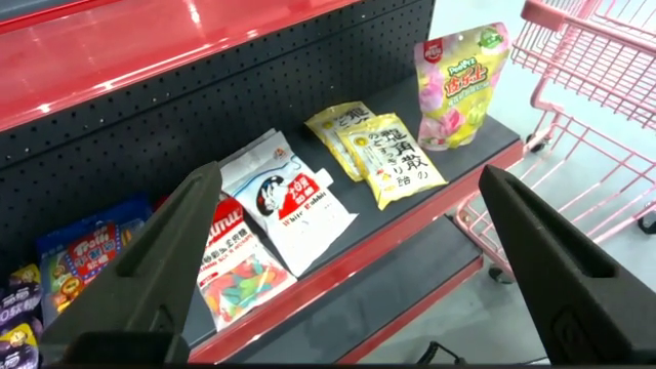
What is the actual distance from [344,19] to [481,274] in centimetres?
80.9

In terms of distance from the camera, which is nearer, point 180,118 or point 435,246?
point 180,118

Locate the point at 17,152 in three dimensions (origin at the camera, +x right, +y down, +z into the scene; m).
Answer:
(-0.412, -0.053, 0.449)

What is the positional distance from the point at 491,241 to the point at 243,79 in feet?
2.506

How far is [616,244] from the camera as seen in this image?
100.7 cm

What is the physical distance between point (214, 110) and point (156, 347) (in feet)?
1.827

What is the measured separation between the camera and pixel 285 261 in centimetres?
51.4

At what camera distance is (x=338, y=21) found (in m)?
0.595

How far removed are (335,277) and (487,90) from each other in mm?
418

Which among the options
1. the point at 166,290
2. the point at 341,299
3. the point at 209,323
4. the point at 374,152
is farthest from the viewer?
the point at 341,299

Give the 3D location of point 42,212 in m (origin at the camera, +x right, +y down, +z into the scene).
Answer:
(-0.434, 0.032, 0.514)

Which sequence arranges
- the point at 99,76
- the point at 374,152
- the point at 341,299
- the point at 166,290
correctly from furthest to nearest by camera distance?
the point at 341,299 > the point at 374,152 > the point at 99,76 > the point at 166,290

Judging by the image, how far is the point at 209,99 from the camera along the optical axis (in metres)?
0.554

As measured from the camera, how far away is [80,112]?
460 millimetres

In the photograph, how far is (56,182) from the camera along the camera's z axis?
0.500 meters

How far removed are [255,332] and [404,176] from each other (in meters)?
0.342

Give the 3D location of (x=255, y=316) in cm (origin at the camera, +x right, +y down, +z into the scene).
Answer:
(-10.0, 17.7, 47.7)

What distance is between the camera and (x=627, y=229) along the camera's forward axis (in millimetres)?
1040

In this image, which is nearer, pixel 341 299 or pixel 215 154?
pixel 215 154

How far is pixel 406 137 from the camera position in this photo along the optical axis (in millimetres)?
635

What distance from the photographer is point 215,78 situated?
537mm

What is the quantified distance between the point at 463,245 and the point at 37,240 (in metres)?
0.956

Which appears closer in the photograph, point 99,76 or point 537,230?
point 537,230
